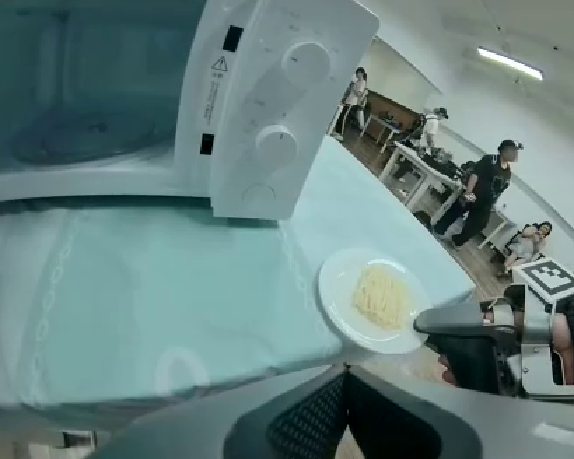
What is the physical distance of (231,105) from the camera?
18.0 cm

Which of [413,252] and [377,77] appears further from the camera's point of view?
[377,77]

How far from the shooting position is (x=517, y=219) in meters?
2.51

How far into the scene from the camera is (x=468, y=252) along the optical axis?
2.39 metres

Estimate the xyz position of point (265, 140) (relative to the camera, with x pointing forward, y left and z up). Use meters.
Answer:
(0.195, 0.022, 0.081)

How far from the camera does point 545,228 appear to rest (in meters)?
1.93

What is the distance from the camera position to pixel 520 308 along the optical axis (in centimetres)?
11.2

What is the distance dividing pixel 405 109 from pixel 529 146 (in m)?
2.88

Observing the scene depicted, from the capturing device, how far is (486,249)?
2.72m

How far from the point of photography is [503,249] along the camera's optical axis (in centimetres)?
259.5

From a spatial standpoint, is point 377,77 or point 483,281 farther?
point 377,77

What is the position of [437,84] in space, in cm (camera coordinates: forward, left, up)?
(360.8, -309.6, 349.5)

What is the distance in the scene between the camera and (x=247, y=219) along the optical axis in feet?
0.94

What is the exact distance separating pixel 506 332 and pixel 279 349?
8.10 inches

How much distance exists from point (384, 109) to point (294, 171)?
581.4 centimetres

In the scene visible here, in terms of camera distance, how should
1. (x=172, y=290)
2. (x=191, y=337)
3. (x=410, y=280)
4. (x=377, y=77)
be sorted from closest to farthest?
1. (x=191, y=337)
2. (x=172, y=290)
3. (x=410, y=280)
4. (x=377, y=77)

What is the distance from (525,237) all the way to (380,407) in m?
4.47

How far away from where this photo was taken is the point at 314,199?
0.39 m

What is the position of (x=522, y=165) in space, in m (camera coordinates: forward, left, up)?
(2.411, -4.283, 1.484)

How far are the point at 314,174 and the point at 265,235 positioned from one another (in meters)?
0.26

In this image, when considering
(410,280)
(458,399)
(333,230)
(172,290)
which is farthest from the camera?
(333,230)

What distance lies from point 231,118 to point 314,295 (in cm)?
18.8

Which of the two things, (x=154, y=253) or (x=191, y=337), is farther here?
(x=154, y=253)
